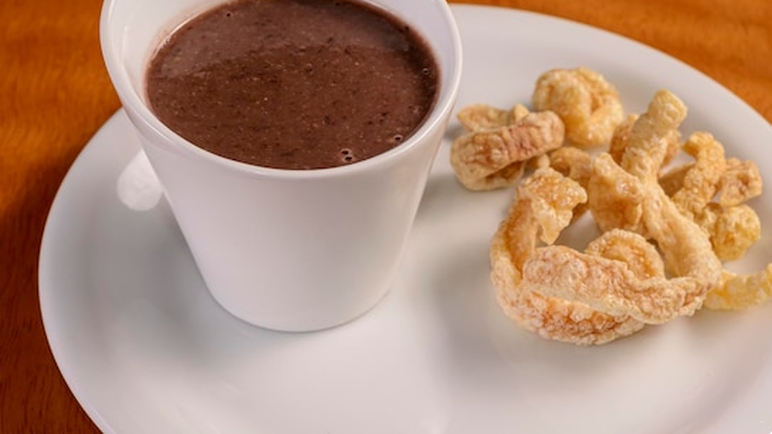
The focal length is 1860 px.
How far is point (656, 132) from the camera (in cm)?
45.8
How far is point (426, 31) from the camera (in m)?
0.440
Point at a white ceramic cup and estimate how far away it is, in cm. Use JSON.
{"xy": [261, 207], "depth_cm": 39.6}
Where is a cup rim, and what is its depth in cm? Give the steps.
Pixel: (256, 169)
Endpoints: (100, 24), (460, 78)
Span in the image = sqrt((460 - 100)^2 + (78 - 24)^2) = 364 px
Real span ≈ 7.9 cm
Depth = focal length * real span / span in the image = 1860 * 7.9 / 364 = 40.4 cm
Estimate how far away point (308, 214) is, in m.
0.399
